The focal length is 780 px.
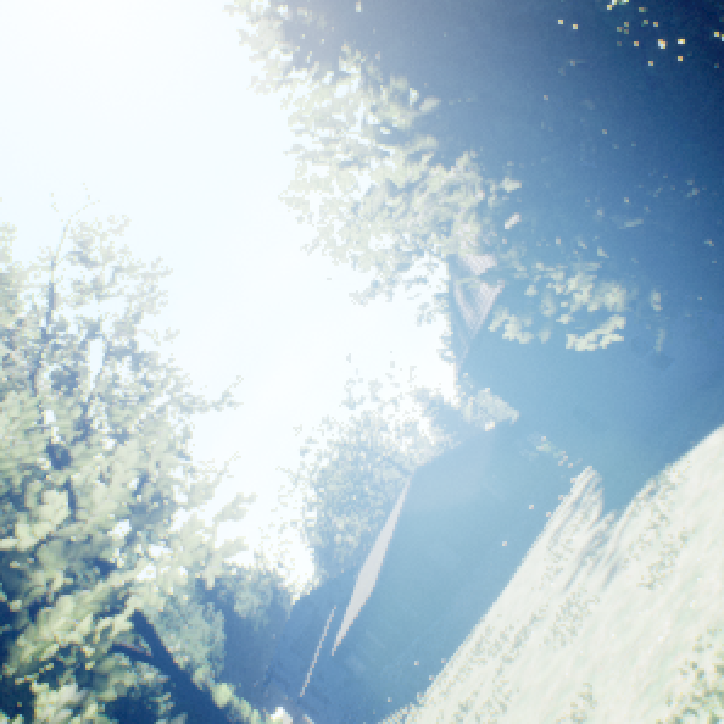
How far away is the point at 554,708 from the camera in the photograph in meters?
14.0

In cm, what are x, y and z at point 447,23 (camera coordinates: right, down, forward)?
(60, -240, 542)

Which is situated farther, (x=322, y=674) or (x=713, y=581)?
(x=322, y=674)

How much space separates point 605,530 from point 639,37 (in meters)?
18.8

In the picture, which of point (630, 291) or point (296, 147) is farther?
point (630, 291)

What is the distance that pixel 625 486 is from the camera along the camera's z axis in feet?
79.0

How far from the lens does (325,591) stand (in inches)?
2849

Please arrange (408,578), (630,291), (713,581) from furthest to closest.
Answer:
(408,578) > (713,581) > (630,291)

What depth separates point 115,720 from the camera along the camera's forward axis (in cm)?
5767

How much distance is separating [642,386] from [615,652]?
579 inches

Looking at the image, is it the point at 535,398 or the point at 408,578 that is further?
the point at 408,578

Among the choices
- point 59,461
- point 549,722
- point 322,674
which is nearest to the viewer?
point 549,722

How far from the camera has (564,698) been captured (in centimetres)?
1384

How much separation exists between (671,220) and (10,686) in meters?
4.98

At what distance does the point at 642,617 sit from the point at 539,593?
1180 centimetres

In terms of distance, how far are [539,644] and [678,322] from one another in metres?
10.5

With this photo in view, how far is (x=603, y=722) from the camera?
1120 cm

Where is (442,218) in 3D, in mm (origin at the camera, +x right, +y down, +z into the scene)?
(730, -1328, 7082)

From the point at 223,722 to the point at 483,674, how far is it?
760 cm

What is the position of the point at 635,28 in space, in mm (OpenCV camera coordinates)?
(1779, -2190, 5042)

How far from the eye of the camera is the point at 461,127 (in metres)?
5.69

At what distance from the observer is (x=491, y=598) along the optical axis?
34.8 metres

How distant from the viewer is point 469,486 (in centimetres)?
4302
